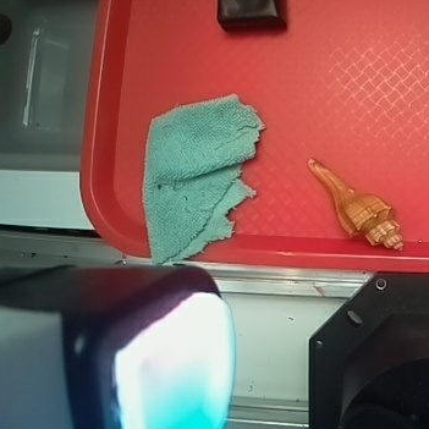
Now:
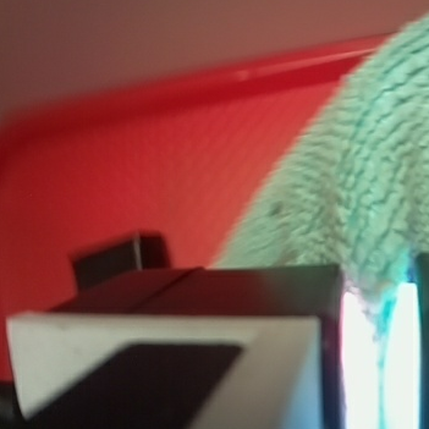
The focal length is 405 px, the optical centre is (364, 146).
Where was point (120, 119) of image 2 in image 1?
out of view
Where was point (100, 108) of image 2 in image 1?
out of view
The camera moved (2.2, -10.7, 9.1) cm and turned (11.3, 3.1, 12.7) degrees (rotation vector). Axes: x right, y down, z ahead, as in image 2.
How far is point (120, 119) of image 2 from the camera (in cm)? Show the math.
Match in image 1: out of view, so can't triangulate
Estimated depth ≈ 27.7 cm
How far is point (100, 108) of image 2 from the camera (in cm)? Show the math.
Match in image 1: out of view, so can't triangulate
Estimated depth ≈ 27.6 cm
